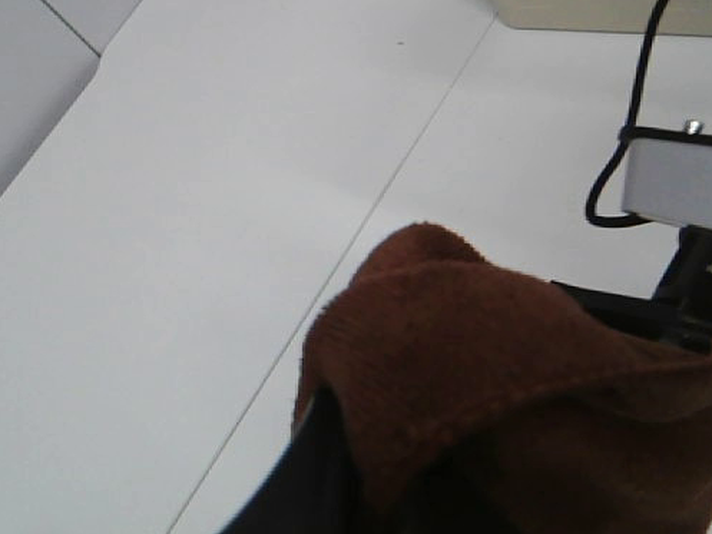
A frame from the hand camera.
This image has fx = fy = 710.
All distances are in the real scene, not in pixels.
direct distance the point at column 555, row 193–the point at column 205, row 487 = 428mm
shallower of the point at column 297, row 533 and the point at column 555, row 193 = The point at column 297, row 533
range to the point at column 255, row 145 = 856mm
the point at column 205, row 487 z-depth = 677mm
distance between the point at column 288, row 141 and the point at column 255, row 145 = 47mm
